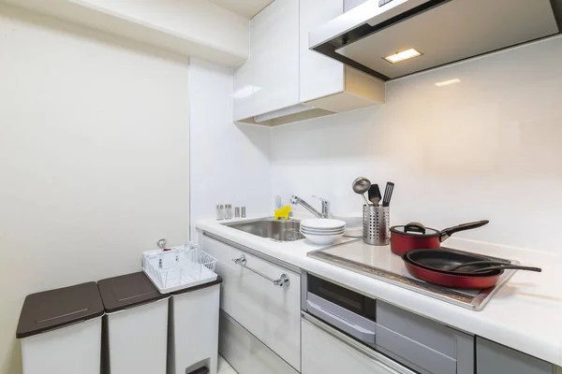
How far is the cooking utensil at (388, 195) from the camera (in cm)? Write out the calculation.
Opposite edges: (391, 181), (384, 206)
Actual size ≈ 11.5 cm
Apparent size = sqrt((391 - 384)^2 + (206 - 181)^2) = 26 px
Focal length ≈ 260 px
Depth = focal length * actual size / apparent size = 260 * 11.5 / 26 = 115.0 cm
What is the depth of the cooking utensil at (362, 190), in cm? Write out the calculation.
Opposite edges: (365, 177), (365, 204)
Actual size ≈ 12.4 cm
Apparent size = 204 - 177 = 27 px
Depth = focal length * actual size / apparent size = 260 * 12.4 / 27 = 119.4 cm
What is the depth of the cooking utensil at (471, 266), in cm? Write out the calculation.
Opposite edges: (420, 248), (538, 271)
Actual size ≈ 32.9 cm
Apparent size = sqrt((538 - 420)^2 + (271 - 248)^2) = 120 px
Depth = focal length * actual size / apparent size = 260 * 32.9 / 120 = 71.3 cm
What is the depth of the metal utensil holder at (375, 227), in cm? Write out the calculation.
Opposite edges: (375, 205), (375, 245)
Actual size ≈ 18.2 cm
Apparent size = 245 - 205 = 40 px
Depth = focal length * actual size / apparent size = 260 * 18.2 / 40 = 118.3 cm
